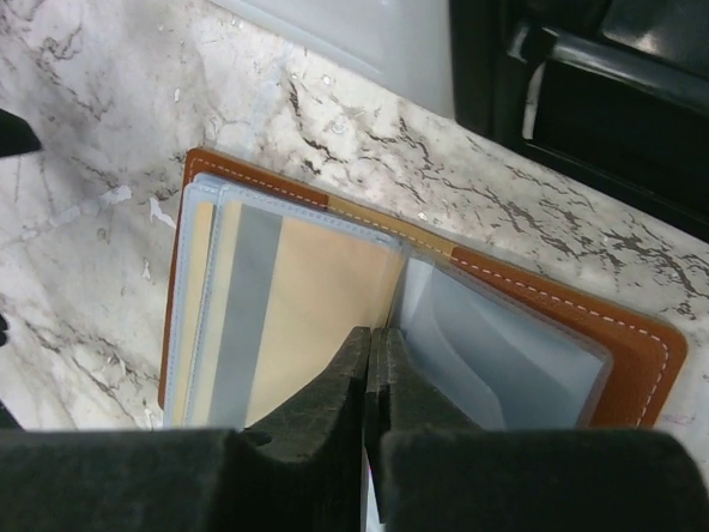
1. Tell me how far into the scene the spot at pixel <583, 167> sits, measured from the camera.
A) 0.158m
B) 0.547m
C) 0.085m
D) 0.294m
C) 0.085m
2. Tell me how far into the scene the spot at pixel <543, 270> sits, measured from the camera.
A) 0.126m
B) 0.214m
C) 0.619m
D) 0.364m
A) 0.126m
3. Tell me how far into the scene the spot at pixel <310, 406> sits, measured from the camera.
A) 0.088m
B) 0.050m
A) 0.088m
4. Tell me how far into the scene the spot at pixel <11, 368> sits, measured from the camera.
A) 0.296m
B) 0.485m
A) 0.296m
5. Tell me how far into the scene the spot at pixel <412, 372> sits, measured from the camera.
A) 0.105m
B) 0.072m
A) 0.105m
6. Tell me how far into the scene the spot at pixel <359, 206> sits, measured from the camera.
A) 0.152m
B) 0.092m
A) 0.152m
